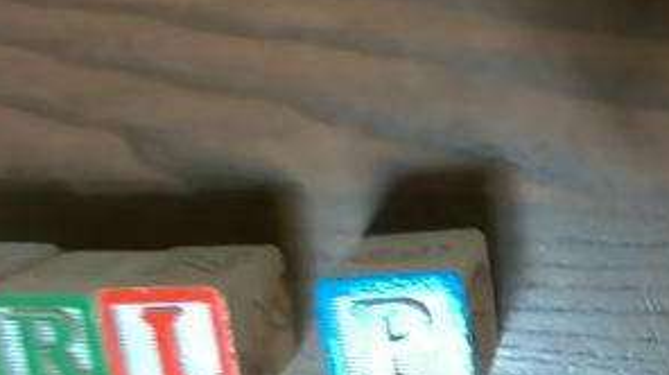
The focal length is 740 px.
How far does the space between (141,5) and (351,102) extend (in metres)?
0.053

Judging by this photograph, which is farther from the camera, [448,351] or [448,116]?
[448,116]

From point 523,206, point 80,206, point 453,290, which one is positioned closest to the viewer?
point 453,290

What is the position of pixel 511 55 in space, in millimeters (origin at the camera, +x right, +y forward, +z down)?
(37, 152, -28)

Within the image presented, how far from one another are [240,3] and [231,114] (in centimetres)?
2.5

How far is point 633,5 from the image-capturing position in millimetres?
142

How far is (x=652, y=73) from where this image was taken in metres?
0.143

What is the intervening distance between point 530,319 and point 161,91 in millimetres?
100

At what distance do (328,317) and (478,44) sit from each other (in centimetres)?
6.4

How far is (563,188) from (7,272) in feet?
0.424

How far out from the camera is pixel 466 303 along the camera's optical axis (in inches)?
5.38

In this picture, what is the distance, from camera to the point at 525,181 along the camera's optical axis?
157 mm

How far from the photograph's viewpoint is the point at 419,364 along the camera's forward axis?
141 millimetres

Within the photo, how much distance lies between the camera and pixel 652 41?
14.2cm

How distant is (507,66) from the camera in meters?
0.153

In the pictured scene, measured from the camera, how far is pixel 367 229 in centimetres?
17.2

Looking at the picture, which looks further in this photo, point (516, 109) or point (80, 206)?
point (80, 206)

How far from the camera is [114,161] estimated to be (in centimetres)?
19.1

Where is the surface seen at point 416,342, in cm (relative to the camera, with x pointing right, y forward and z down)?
(1.6, 14.0, 3.0)

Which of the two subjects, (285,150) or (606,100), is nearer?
(606,100)

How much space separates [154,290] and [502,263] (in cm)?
7.4

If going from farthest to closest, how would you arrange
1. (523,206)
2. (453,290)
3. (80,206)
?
(80,206) → (523,206) → (453,290)

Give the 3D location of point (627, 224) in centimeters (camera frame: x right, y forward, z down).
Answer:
(6.3, 15.0, 0.8)
